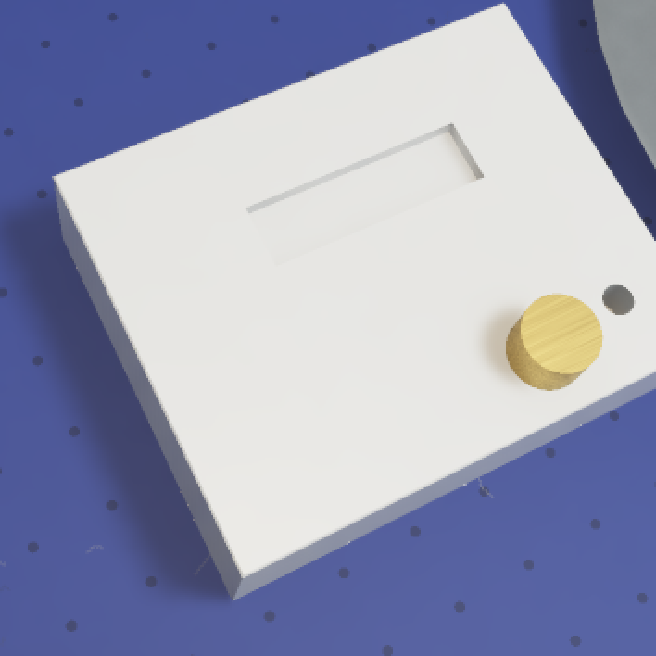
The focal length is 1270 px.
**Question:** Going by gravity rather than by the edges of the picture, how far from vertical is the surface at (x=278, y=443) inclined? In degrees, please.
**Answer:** 90°

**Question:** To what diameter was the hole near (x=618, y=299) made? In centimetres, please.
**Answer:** 0.8 cm

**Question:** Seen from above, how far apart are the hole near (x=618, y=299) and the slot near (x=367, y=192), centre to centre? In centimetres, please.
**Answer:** 6.8 cm

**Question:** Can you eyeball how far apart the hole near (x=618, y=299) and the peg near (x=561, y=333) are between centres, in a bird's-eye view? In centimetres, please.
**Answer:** 2.4 cm

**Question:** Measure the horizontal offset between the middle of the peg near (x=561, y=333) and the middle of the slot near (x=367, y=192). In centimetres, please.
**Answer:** 5.9 cm

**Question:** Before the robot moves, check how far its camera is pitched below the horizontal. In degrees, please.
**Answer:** 69°

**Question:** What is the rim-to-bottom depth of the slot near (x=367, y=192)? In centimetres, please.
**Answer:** 0.5 cm

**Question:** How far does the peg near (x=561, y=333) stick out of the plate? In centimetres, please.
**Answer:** 1.4 cm

